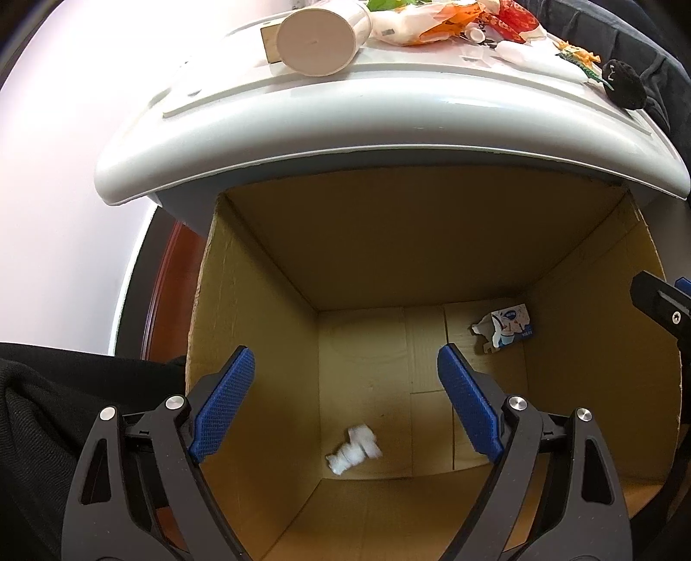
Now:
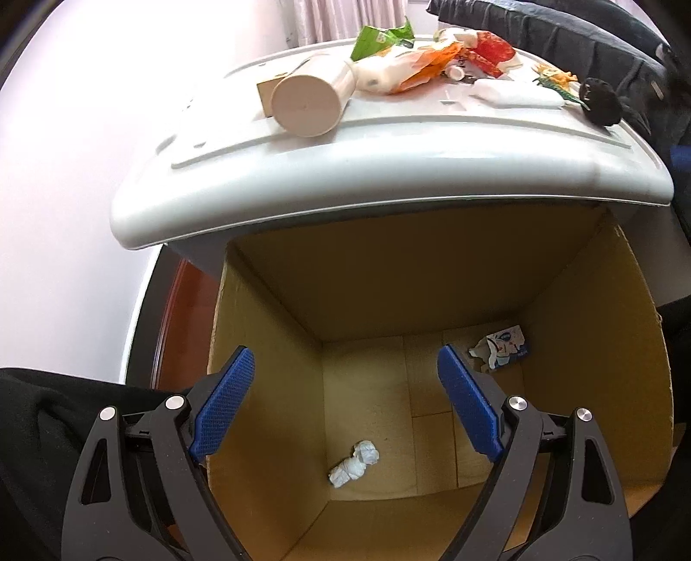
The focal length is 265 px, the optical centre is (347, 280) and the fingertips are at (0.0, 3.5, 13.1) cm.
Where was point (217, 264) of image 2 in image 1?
[206, 219]
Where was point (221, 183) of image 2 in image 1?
[213, 124]
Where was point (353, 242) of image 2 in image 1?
[360, 195]
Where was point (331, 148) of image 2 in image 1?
[342, 85]
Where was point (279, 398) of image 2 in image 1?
[271, 376]
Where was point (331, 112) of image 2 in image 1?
[344, 49]
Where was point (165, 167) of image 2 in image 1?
[156, 117]
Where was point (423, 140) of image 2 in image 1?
[443, 84]
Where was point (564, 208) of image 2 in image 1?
[583, 181]
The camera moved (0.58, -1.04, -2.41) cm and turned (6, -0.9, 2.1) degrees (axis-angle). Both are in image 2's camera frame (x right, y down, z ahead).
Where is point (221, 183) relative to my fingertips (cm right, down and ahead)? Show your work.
Same point in image 1: (213, 124)
Lens distortion: too large to triangulate
Depth: about 14.9 cm
Right of the camera: about -8.1 cm
Down from the camera: about -6.2 cm
From the fingertips = (right, down, depth) - fingertips = (-8.1, -6.2, 14.9) - (0.0, 3.5, 13.1) = (-8.1, -9.7, 1.8) cm
Is that point where the fingertips would close? no
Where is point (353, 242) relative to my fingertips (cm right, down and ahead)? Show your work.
Same point in image 1: (360, 195)
Lens distortion: too large to triangulate
Depth: about 20.1 cm
Right of the camera = (x - centre x) * depth / focal length = (353 - 347) * 20.1 / 265 = 0.5 cm
Down from the camera = (y - centre y) * depth / focal length = (242 - 280) * 20.1 / 265 = -2.9 cm
From the fingertips = (right, down, depth) - fingertips = (0.5, -2.9, 20.1) - (0.0, 3.5, 13.1) = (0.5, -6.4, 7.0) cm
Is that point where the fingertips would close? no
